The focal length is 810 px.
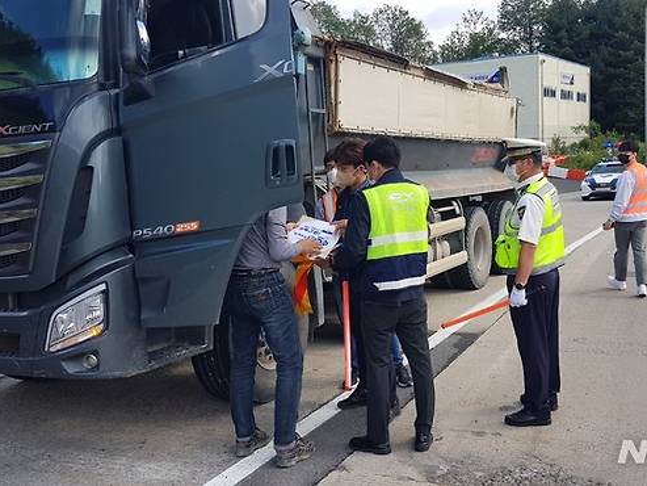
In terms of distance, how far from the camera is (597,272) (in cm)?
1113

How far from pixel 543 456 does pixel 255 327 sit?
1.80 m

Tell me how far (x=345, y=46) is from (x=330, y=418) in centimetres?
301

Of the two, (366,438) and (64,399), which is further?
(64,399)

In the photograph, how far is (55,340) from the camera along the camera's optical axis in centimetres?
422

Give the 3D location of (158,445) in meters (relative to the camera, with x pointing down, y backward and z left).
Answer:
(1.21, -4.90, 0.99)

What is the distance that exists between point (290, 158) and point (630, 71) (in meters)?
64.0

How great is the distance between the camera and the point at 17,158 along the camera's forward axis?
4.16 m

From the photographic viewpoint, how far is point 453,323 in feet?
25.7

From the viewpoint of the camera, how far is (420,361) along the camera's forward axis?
467 centimetres

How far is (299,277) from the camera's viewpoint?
16.7 feet

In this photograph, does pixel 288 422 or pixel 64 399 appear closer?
pixel 288 422

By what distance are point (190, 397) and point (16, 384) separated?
150cm

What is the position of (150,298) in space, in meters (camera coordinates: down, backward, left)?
(0.30, -4.44, 0.94)

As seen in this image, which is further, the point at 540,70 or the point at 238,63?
the point at 540,70

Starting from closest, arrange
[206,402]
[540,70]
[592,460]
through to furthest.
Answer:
[592,460] → [206,402] → [540,70]

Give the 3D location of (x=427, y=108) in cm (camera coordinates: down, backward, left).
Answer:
(-140, -841, -108)

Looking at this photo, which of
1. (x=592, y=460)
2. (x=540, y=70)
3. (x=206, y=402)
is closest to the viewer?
(x=592, y=460)

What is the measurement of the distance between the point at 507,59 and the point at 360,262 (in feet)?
164

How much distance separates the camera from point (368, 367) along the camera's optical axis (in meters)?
4.57

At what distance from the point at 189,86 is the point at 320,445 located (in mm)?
2201

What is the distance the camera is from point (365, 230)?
4.47m

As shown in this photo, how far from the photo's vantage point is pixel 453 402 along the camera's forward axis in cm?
560
